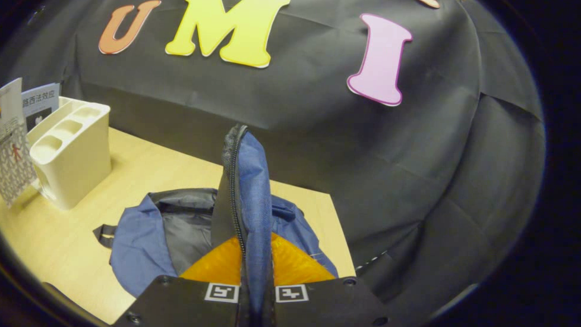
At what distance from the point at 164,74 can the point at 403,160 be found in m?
0.794

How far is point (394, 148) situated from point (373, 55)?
0.975 feet

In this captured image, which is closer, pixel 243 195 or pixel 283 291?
pixel 283 291

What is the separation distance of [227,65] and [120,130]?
20.81 inches

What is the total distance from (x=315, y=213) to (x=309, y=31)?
0.574m

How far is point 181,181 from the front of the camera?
0.462 metres

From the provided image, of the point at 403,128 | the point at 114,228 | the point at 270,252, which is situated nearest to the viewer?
the point at 270,252

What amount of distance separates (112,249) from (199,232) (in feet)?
0.575

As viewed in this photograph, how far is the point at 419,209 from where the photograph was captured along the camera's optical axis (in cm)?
56.1

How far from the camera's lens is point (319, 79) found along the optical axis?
1.517ft

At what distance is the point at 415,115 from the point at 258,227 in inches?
22.12

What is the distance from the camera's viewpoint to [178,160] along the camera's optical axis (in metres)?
0.538

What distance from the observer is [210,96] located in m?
0.493

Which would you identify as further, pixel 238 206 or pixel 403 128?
pixel 403 128

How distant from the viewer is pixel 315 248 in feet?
1.093

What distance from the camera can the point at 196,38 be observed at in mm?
426

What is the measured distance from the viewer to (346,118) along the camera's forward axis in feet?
1.636

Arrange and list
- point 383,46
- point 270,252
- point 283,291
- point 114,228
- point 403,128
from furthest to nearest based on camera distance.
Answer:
1. point 403,128
2. point 383,46
3. point 114,228
4. point 270,252
5. point 283,291

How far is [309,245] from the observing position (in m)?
0.334

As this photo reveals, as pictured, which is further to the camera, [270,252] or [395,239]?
[395,239]

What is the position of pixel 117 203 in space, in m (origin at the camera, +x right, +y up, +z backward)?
(-0.373, -0.103, -0.296)

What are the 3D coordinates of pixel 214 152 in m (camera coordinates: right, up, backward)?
(-0.235, 0.041, -0.575)

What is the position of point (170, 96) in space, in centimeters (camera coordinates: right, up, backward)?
(-36.2, 24.2, -49.0)
